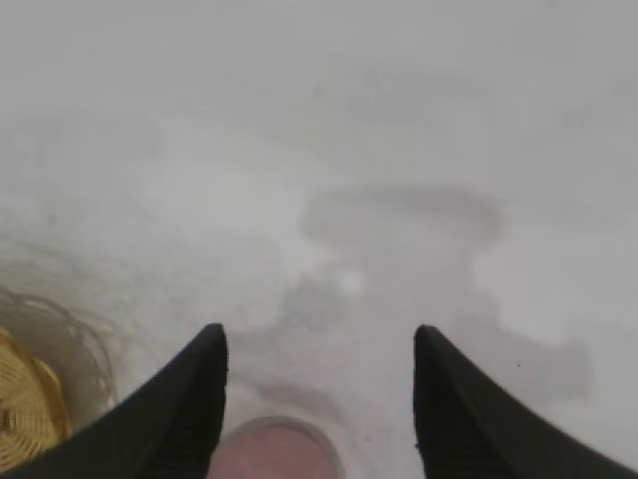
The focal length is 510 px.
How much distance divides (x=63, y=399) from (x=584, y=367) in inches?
8.44

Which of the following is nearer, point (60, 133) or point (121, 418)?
point (121, 418)

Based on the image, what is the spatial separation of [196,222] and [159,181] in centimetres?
2.6

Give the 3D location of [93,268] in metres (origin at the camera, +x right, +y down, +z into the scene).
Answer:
(-0.104, 0.018, 0.233)

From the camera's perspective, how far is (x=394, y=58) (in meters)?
0.220

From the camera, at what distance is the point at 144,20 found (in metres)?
0.241

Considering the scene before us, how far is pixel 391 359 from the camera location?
20.9 cm

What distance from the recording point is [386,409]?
0.684 ft

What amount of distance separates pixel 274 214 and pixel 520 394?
0.403 ft

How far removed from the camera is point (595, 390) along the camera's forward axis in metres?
0.197

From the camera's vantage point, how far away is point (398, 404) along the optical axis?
8.18 inches

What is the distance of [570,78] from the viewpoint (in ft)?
0.682

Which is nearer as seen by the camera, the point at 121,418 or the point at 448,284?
the point at 121,418

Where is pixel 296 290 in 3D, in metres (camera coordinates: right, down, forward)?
(-0.011, 0.027, 0.217)

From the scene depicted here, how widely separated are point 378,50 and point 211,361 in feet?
0.536

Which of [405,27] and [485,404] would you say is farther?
[405,27]

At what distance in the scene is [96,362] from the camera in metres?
0.229
